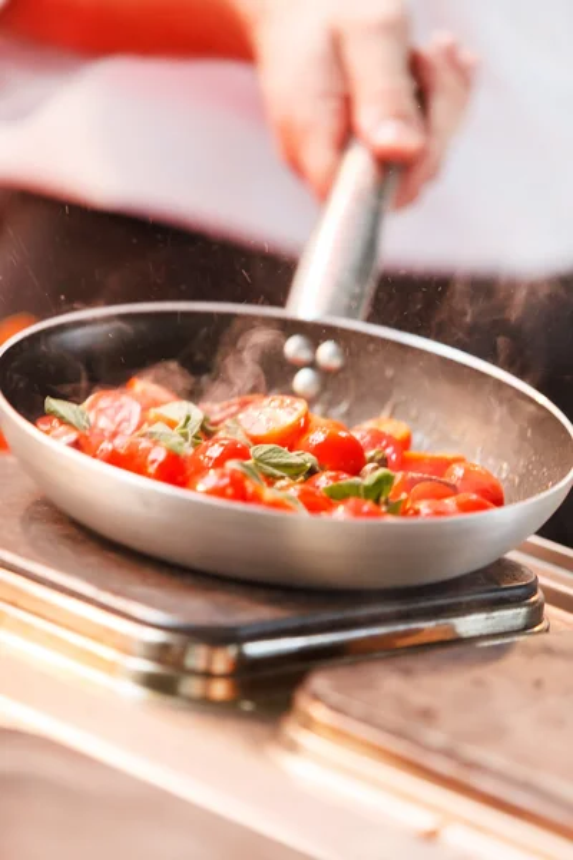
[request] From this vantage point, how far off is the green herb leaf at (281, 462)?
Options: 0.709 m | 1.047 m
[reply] 0.709 m
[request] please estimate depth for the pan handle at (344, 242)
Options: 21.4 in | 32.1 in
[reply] 32.1 in
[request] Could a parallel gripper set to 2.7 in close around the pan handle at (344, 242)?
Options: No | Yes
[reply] Yes
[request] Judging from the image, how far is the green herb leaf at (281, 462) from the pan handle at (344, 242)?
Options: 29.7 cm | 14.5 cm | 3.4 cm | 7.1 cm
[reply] 14.5 cm
